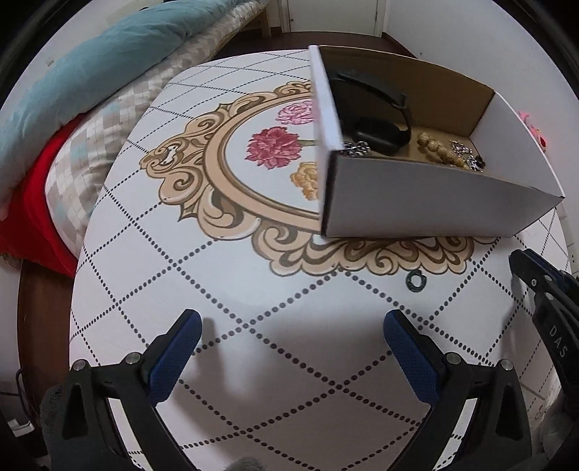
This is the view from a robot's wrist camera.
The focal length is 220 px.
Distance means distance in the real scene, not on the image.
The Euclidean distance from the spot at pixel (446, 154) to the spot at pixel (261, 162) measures 0.149 m.
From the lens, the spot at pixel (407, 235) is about 0.127 m away.
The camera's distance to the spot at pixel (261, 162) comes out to 0.159 m.
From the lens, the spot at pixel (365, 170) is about 0.074 m away.
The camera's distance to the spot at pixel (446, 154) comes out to 0.135 m.
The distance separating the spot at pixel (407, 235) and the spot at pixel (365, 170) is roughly 0.074 m.
